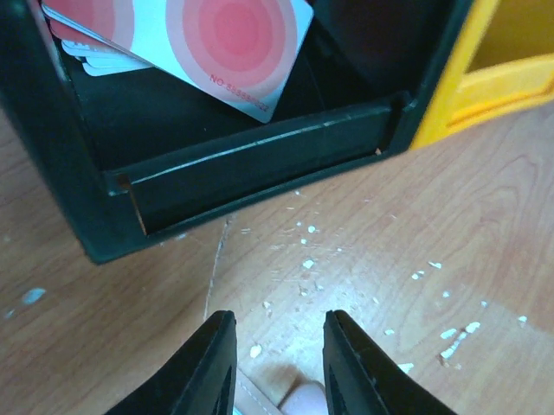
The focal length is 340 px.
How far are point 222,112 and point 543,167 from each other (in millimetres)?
222

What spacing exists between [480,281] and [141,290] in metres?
0.18

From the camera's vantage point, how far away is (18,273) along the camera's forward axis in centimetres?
10.7

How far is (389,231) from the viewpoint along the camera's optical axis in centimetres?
16.7

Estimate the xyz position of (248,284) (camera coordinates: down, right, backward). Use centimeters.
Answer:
(3.1, -1.0, -13.6)

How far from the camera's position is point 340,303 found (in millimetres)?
152

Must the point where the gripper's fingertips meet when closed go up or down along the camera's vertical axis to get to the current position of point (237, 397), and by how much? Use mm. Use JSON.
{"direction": "down", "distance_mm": 38}

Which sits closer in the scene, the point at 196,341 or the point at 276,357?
the point at 196,341

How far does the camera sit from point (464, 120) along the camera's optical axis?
0.454 ft

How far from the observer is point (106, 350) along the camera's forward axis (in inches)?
4.50

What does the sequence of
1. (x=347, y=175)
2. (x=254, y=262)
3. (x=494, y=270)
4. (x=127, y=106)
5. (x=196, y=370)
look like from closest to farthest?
(x=196, y=370)
(x=127, y=106)
(x=254, y=262)
(x=347, y=175)
(x=494, y=270)

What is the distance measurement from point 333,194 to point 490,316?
0.388 ft

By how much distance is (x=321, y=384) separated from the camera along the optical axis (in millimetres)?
143

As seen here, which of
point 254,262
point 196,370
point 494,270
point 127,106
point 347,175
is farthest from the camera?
point 494,270

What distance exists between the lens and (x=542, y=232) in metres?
0.21

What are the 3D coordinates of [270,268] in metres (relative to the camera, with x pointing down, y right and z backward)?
(0.025, -0.002, -0.141)

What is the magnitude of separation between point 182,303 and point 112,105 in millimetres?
74

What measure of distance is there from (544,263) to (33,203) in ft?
0.90

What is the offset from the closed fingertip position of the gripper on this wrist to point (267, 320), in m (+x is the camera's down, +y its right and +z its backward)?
(0.011, -0.004, -0.042)

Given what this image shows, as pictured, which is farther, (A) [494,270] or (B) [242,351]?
(A) [494,270]

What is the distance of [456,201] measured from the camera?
0.617 ft

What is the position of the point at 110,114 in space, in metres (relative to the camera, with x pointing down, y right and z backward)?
(-0.032, -0.056, -0.115)

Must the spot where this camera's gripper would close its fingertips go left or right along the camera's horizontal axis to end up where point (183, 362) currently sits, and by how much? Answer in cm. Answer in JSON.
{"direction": "left", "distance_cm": 1.9}

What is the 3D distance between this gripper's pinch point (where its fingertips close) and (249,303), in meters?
0.04

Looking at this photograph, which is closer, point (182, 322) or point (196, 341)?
point (196, 341)

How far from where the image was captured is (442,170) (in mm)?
187

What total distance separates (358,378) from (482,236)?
6.59 inches
